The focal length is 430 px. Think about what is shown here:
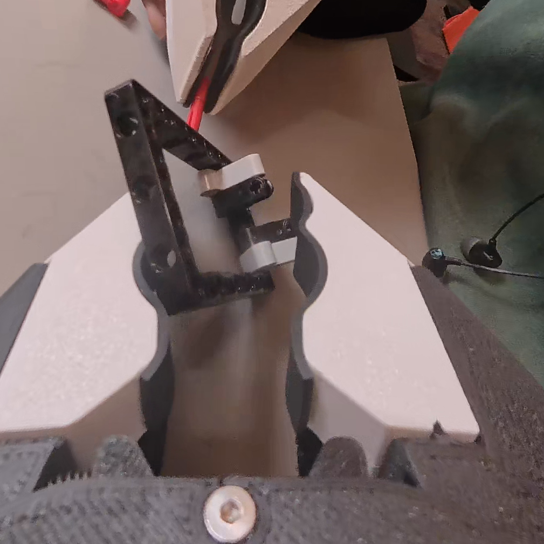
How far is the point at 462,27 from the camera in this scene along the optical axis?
1979mm

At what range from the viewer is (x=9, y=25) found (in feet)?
0.46

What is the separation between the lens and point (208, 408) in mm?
155

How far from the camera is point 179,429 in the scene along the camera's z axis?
0.483 ft

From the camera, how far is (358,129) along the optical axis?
250 mm

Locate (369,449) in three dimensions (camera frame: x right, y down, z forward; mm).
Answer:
(14, 26, 70)

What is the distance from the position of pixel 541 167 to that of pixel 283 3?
0.560ft

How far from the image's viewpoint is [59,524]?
0.05 m

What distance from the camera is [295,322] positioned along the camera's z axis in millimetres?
186

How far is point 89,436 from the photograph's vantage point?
0.213 feet

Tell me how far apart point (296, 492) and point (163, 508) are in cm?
1.6

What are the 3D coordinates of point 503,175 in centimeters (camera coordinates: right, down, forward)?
(12.8, -5.6, 25.2)

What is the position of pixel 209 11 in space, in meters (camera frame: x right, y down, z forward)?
(-0.021, -0.086, 0.132)

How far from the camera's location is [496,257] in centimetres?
23.7
